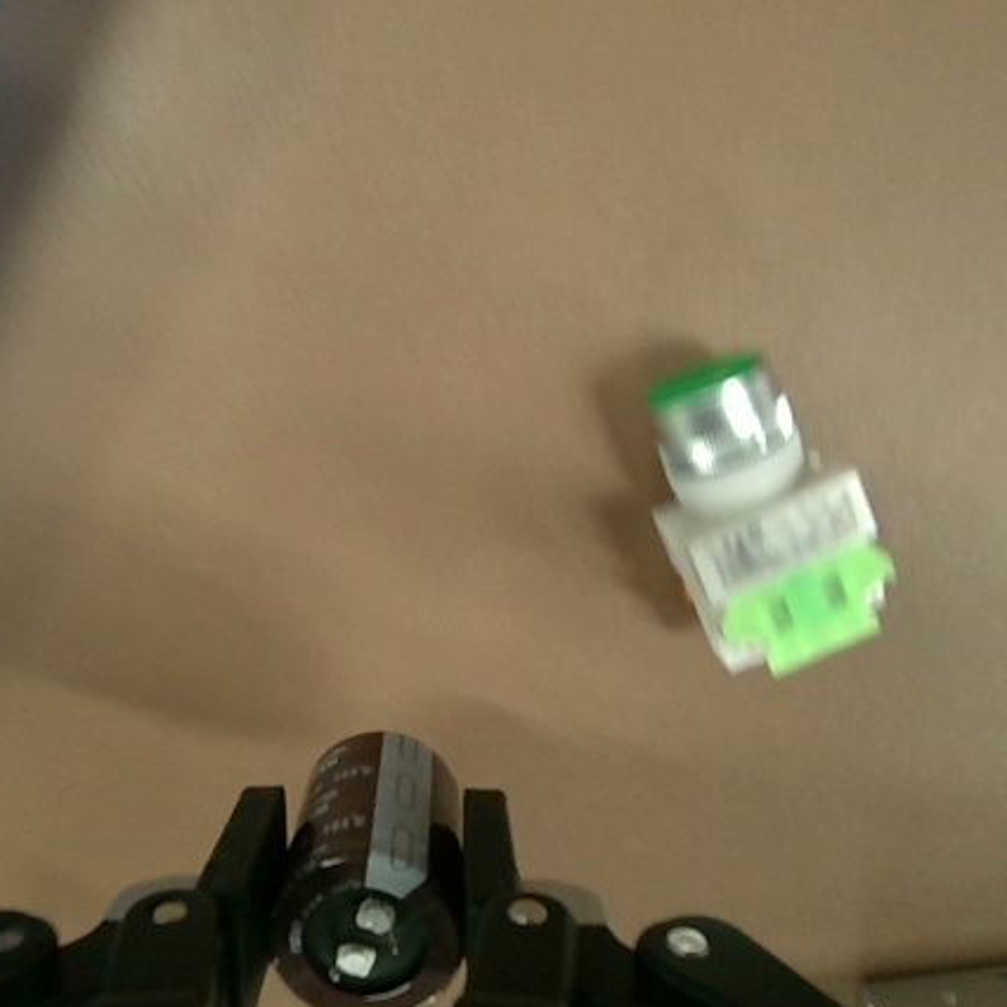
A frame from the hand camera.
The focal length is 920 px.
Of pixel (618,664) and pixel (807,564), pixel (807,564) is higher.
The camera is 0.203 m above the work surface.
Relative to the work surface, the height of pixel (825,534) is 0.031 m.
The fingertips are 0.060 m off the work surface.
